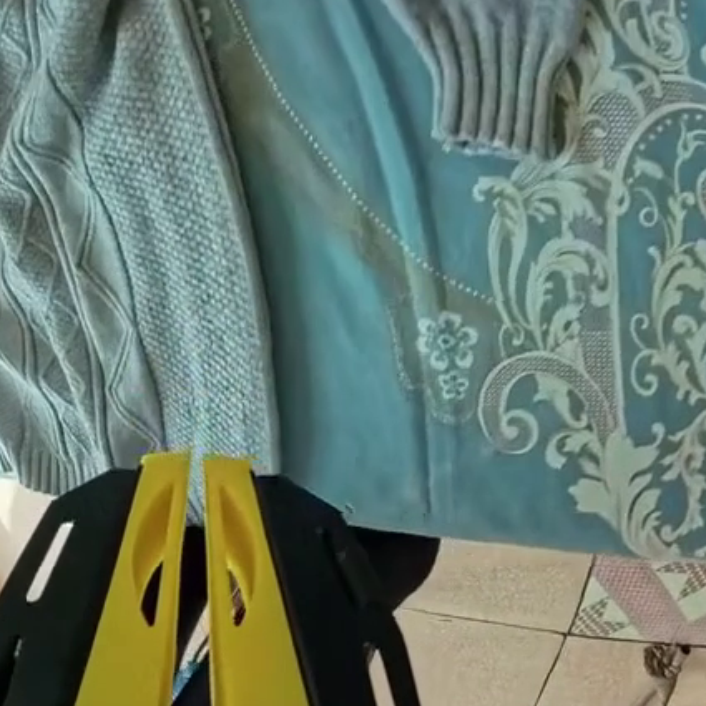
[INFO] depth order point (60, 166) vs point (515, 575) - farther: point (515, 575)
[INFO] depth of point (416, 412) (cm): 30
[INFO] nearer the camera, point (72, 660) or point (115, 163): point (72, 660)
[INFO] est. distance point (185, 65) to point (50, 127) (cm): 12
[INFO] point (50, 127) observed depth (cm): 28
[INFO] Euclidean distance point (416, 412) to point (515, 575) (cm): 85
